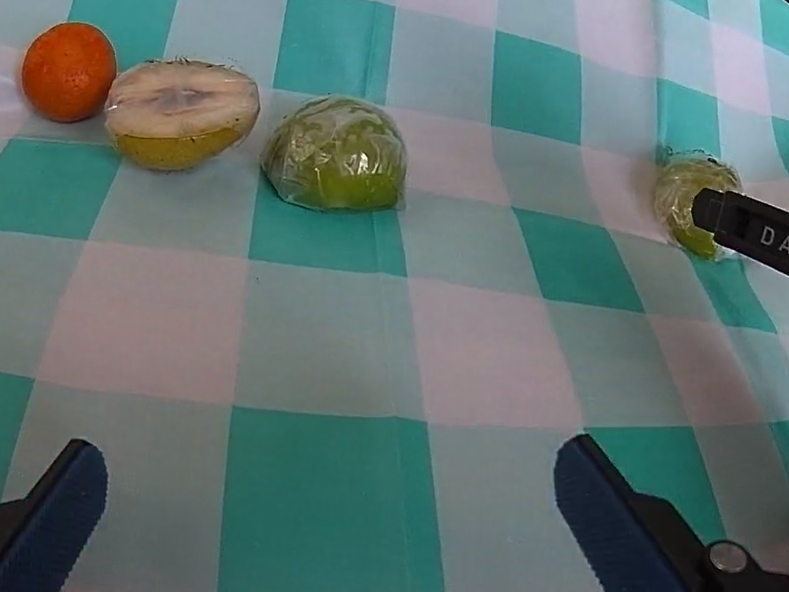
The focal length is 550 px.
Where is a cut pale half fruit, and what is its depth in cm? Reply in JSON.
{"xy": [174, 114], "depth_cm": 18.8}
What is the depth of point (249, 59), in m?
0.253
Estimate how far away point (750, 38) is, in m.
0.277
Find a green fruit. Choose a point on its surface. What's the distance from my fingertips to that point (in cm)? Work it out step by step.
Where the fingertips would meet: pixel (332, 435), depth ≈ 13.1 cm
Green fruit: pixel (336, 153), depth ≈ 19.7 cm
Ahead = object depth - fingertip depth = 19.7 - 13.1 = 6.6 cm
Right of the fingertips ≈ 0.2 cm
Down from the fingertips ≈ -8.6 cm
Distance = √(ahead² + right² + down²) = √(6.6² + 0.2² + (-8.6)²) = 10.8 cm
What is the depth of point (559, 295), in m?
0.208
